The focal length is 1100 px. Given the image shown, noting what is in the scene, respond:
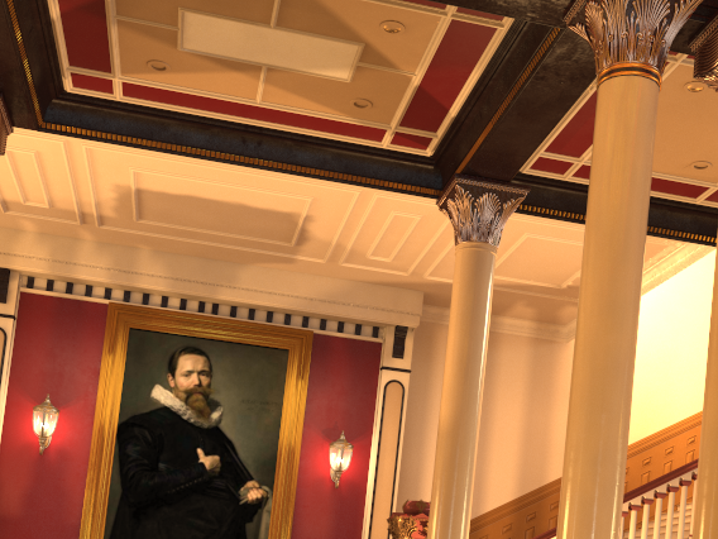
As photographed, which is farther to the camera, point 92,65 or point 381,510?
point 381,510

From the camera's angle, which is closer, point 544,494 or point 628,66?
point 628,66

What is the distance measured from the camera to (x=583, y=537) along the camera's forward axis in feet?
19.1

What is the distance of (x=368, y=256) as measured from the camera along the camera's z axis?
1309 cm

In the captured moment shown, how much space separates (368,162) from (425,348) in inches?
200

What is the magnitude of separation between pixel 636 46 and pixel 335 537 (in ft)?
27.7

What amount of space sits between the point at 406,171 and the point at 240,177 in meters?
1.98

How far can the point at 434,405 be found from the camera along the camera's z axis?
47.6 ft

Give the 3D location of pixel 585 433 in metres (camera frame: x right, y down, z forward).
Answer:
(1.26, 0.88, 6.01)

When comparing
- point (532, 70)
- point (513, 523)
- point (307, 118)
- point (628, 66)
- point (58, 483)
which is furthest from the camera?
point (513, 523)

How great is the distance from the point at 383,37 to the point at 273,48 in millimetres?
855

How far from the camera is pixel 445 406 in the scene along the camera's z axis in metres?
9.27

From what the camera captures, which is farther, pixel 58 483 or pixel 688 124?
pixel 58 483

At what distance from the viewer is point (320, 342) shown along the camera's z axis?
14243 millimetres

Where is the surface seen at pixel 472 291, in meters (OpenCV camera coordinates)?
(0.95, 0.19, 9.51)

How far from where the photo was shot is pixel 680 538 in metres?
10.6

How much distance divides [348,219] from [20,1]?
4.68m

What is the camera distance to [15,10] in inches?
318

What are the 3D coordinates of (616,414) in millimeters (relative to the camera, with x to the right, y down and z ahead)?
(1427, 780, 6026)

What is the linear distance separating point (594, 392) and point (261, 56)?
404cm

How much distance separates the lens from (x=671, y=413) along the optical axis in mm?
15079

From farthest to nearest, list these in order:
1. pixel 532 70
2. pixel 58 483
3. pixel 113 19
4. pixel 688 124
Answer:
pixel 58 483, pixel 688 124, pixel 113 19, pixel 532 70

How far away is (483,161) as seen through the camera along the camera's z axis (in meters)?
9.33
